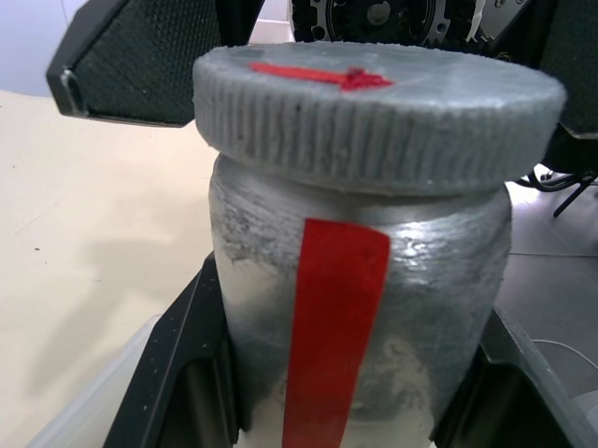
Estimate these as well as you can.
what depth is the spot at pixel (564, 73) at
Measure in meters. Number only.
0.069
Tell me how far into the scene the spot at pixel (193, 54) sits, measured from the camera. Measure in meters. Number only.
0.070
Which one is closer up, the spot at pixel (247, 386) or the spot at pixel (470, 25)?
spot at pixel (247, 386)
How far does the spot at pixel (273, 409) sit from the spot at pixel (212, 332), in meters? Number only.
0.017
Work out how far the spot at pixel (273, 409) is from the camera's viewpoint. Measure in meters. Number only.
0.062
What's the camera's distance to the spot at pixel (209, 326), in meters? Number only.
0.062
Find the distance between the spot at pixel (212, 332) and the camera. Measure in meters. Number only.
0.061
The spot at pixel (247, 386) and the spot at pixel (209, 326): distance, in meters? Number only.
0.013
